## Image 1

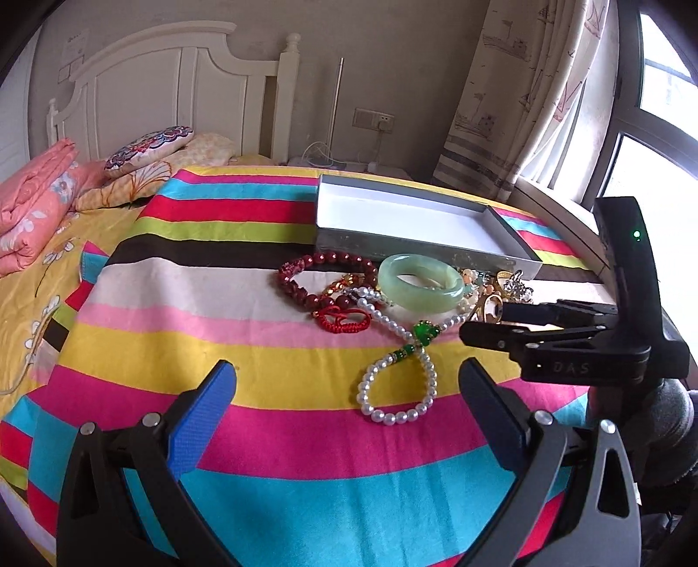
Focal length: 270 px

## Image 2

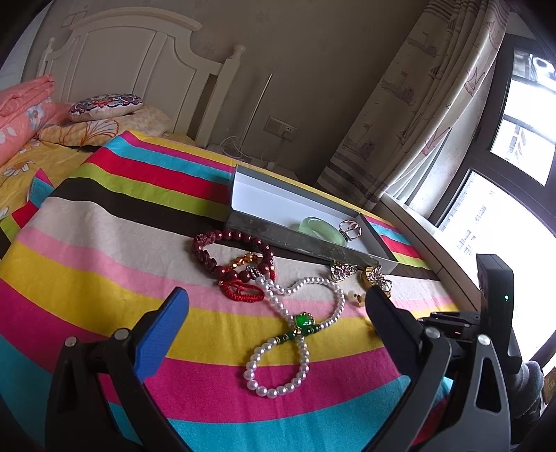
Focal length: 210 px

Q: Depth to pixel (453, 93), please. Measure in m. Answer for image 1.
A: roughly 0.91 m
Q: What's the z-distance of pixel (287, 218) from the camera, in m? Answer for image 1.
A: roughly 0.31 m
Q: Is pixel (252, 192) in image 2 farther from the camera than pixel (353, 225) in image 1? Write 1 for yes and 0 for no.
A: 1
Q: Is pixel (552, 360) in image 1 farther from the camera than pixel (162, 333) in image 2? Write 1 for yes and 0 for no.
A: 1
